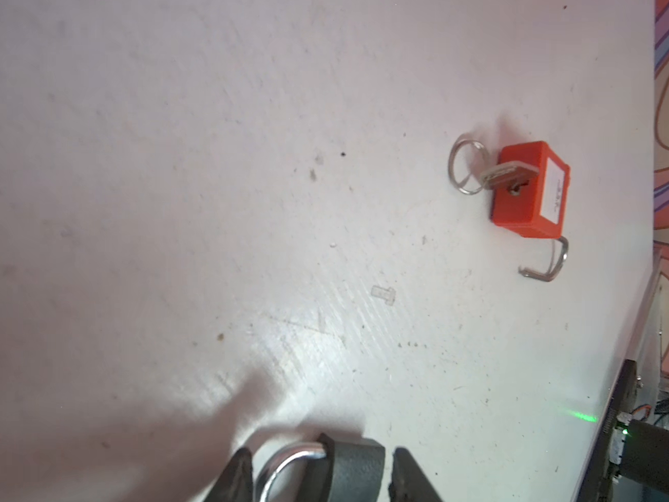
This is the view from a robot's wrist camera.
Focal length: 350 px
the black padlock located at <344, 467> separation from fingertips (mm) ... 21
